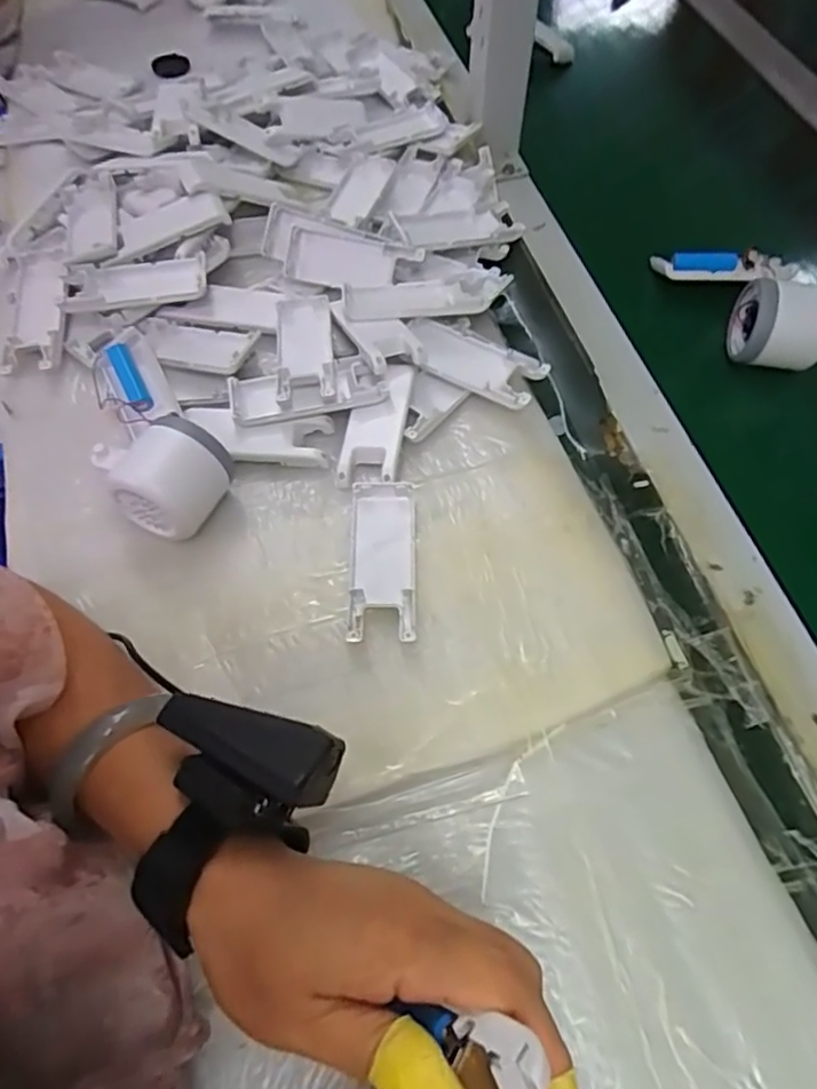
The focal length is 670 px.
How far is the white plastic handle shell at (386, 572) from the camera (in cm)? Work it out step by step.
Opposite edges: (359, 482), (359, 643)
Actual span ~ 9.5 cm
Apparent span = 643 - 482 = 161 px
Distance from the camera = focal length * actual span / apparent span = 670 * 9.5 / 161 = 39.5 cm
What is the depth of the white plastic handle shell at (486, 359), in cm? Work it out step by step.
Opposite edges: (409, 322), (541, 378)
Actual span ~ 10.1 cm
Apparent span = sqrt((541 - 409)**2 + (378 - 322)**2) = 143 px
Distance from the camera = focal length * actual span / apparent span = 670 * 10.1 / 143 = 47.3 cm
